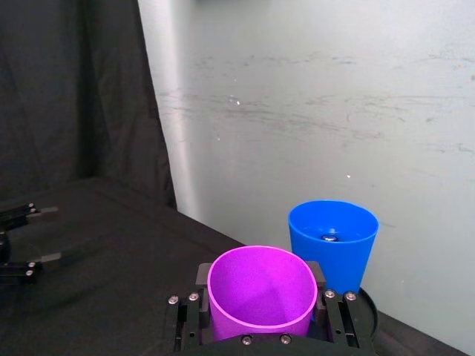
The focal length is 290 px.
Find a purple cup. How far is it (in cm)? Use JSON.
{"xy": [261, 285], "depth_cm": 16.8}
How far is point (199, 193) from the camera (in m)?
1.038
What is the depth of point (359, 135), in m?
0.593
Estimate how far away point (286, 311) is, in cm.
16.4
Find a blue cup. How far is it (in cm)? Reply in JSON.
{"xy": [332, 231], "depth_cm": 24.2}
